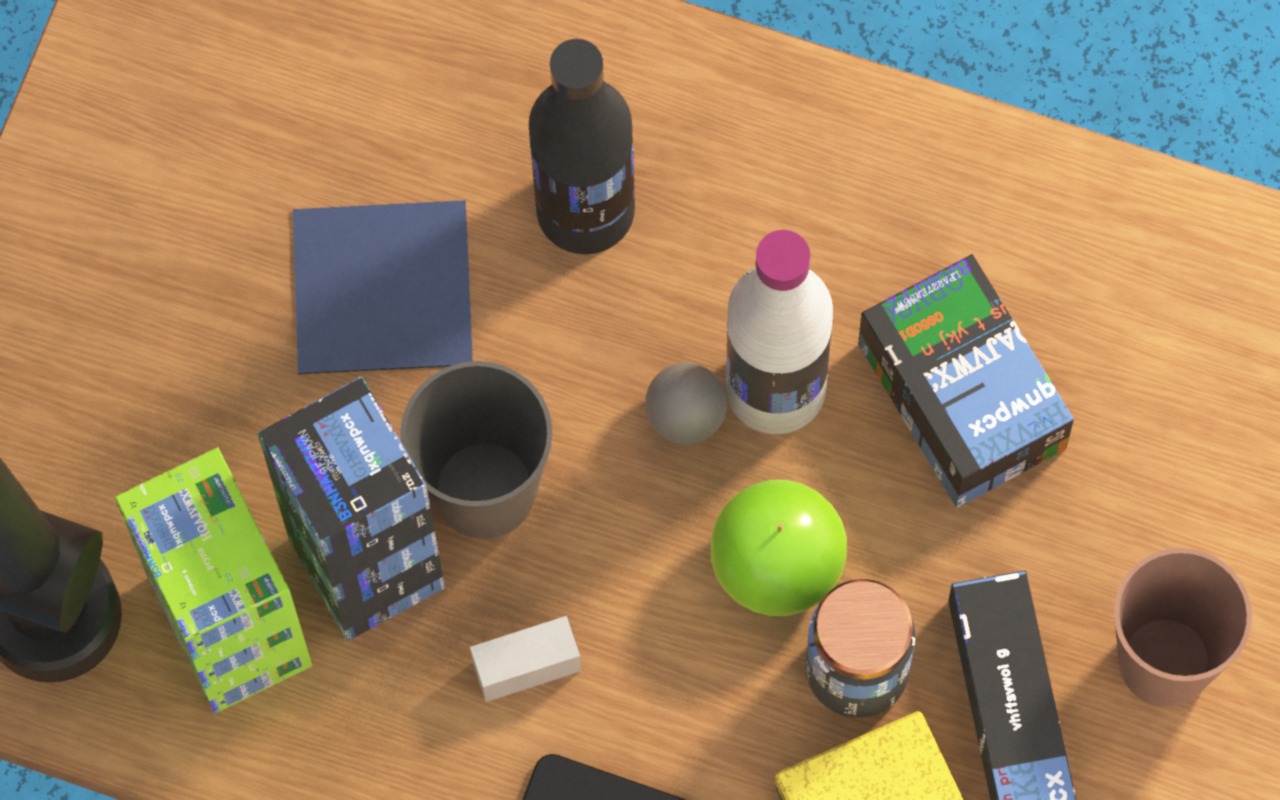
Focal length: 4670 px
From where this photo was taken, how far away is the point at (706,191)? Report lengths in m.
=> 2.83m.
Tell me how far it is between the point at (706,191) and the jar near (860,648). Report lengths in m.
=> 0.34m.
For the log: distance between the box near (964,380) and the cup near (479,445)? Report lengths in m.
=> 0.29m.
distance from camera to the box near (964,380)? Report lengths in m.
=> 2.72m.
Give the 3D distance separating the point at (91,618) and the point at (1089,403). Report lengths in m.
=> 0.60m.
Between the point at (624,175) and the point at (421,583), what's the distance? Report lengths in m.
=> 0.27m.
